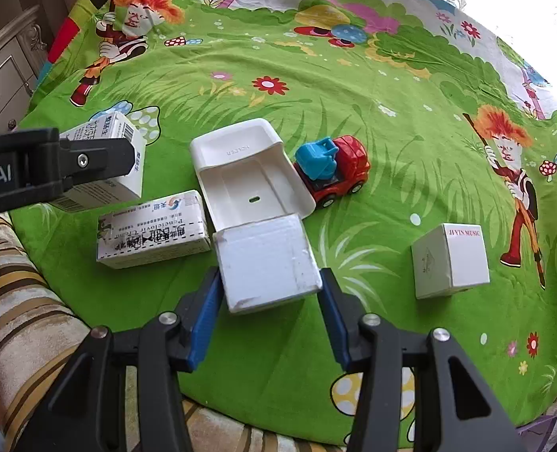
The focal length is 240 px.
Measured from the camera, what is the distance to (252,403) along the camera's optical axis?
117 millimetres

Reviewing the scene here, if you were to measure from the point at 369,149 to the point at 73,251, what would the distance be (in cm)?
25.9

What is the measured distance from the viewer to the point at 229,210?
0.162 meters

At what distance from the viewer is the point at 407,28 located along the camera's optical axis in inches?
10.33

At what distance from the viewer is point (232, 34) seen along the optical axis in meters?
0.281

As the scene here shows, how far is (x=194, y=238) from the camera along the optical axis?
5.11 inches

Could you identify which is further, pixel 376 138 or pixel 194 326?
pixel 376 138

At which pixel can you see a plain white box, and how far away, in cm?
[268,263], 11.2 cm

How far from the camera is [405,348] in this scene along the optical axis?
0.227 feet

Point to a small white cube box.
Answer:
(452, 259)

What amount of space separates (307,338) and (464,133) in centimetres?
29.1

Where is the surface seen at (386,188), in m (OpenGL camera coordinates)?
(0.085, 0.028, -0.179)

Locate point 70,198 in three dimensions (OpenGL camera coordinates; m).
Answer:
(-0.120, 0.013, -0.103)

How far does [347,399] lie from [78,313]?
0.627 feet

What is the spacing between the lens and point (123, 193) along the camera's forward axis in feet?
0.370

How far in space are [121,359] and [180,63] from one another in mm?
312

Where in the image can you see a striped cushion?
[30, 319]

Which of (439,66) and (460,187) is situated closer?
(460,187)

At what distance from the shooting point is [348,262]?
0.155m

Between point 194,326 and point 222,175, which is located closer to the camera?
point 194,326
